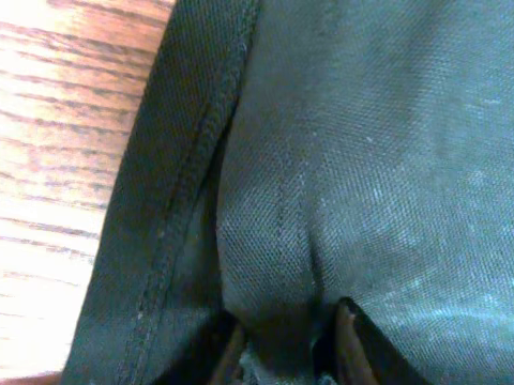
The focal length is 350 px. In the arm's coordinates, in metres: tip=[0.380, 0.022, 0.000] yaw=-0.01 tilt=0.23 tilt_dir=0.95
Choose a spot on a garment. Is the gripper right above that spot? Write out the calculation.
Garment: pixel (381, 158)
Going straight down, the gripper lands at: (291, 316)
Gap right in the picture ≈ 0.023 m
Gap up in the picture ≈ 0.042 m
Picture right, in the arm's axes = (cos(yaw), sin(yaw)) = (cos(-0.01), sin(-0.01)) = (1.000, -0.010)
Picture up, in the arm's axes = (-sin(yaw), cos(yaw)) = (0.010, 1.000)
Move = gap right × picture right + gap up × picture up = 0.023 × (1.000, -0.010) + 0.042 × (0.010, 1.000) = (0.023, 0.042) m
Goal = tip + move = (0.380, 0.022) + (0.023, 0.042) = (0.403, 0.064) m
Distance to move = √(0.023² + 0.042²) = 0.048 m
Lined up (within 0.02 m)? 0.048 ≥ 0.02, so no
